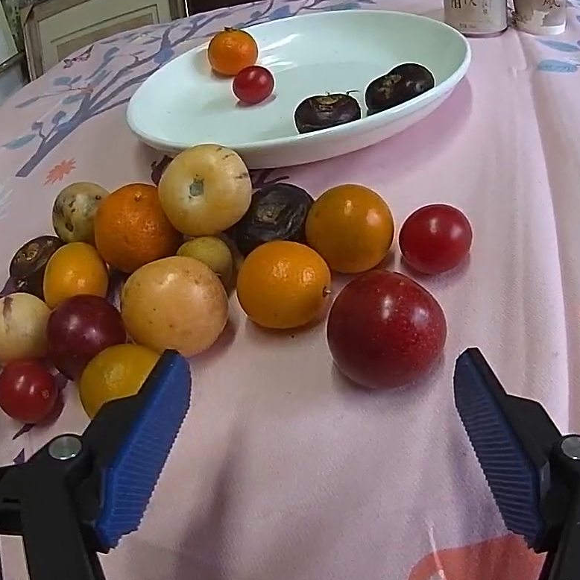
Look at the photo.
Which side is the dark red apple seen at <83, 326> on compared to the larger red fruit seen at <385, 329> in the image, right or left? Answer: left
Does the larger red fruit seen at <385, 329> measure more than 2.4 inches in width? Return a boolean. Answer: False
